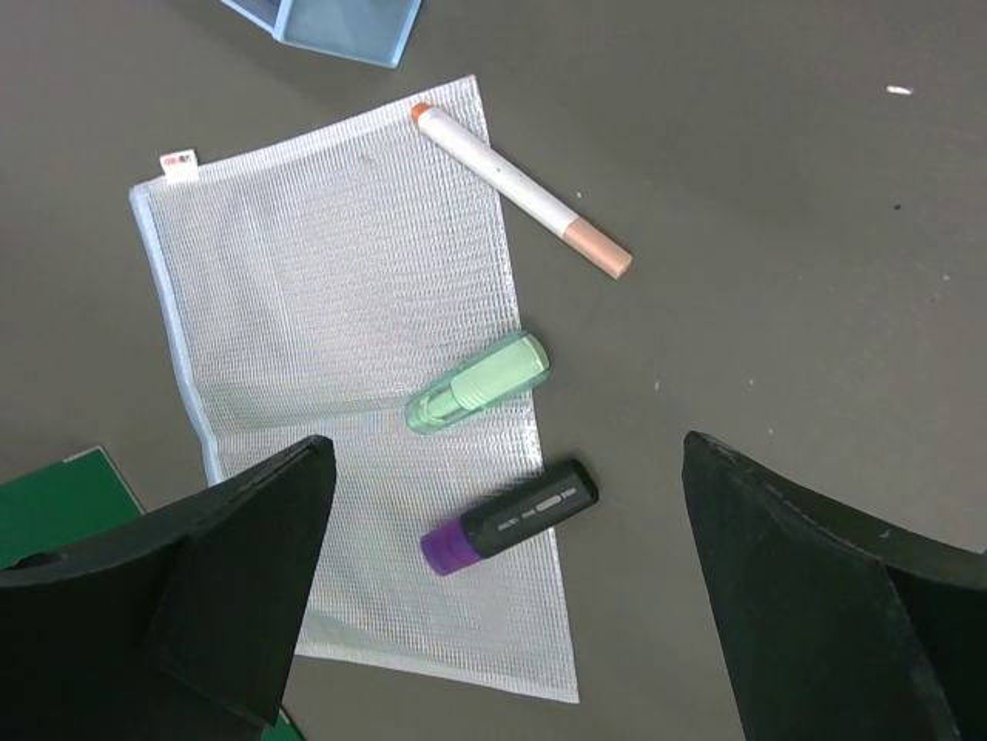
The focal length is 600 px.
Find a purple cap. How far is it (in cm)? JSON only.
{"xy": [448, 548], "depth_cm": 32.5}
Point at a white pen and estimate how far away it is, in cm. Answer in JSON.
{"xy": [437, 124], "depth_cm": 27.5}
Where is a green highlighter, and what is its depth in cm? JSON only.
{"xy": [512, 366], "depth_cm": 28.6}
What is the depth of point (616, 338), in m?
0.277
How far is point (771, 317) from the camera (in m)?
0.249
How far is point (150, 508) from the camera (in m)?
0.451
